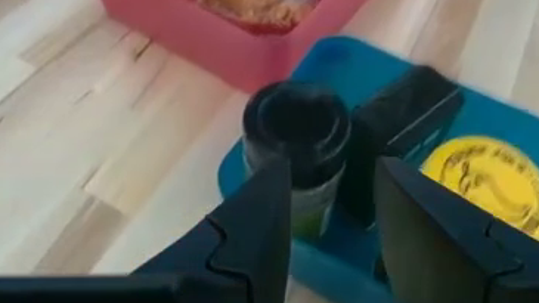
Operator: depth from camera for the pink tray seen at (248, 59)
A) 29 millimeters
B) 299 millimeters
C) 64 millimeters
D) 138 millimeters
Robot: B
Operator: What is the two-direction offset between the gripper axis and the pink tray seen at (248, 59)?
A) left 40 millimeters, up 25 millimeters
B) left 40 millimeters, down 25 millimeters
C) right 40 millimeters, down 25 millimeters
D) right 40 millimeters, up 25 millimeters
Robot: B
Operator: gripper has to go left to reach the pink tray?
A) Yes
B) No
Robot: A
